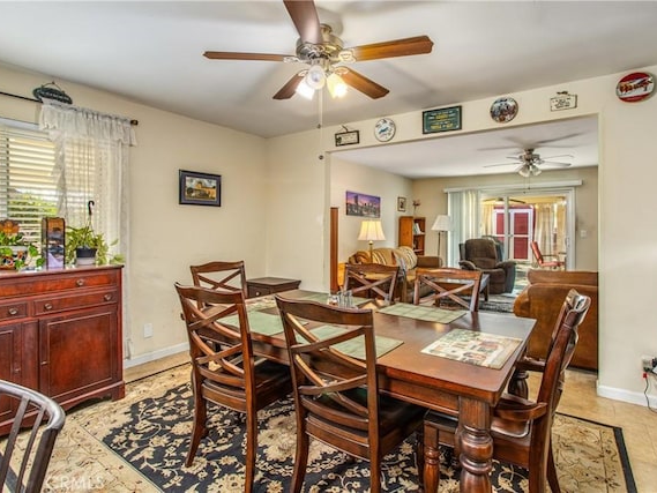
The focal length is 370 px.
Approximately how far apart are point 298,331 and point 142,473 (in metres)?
1.26

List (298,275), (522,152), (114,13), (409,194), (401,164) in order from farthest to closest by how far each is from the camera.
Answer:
(409,194), (401,164), (522,152), (298,275), (114,13)

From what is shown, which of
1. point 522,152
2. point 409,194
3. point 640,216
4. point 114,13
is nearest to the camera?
point 114,13

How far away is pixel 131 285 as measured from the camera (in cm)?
337

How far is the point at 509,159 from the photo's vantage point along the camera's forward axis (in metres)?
6.12

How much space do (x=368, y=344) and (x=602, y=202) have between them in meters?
2.50

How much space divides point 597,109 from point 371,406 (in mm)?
2818

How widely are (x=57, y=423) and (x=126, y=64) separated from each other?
2.58 meters

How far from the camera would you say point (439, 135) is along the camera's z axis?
3422mm

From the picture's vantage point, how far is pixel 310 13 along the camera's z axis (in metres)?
1.60

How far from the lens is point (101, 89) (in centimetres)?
309

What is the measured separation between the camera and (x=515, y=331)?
1827mm

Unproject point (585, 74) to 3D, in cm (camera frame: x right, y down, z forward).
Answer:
(189, -126, 265)

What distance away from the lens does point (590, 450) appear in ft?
6.74

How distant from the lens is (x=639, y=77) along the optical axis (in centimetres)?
254

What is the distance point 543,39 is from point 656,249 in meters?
1.68

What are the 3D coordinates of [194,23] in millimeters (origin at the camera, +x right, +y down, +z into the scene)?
(-745, -1243, 2074)

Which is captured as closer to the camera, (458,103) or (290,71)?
(290,71)

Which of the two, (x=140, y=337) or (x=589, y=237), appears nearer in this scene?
(x=140, y=337)

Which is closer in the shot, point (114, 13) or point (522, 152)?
point (114, 13)

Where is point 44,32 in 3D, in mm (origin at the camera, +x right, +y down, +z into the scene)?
(-1668, -1256, 2211)

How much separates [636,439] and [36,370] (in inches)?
146

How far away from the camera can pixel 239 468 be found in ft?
6.38
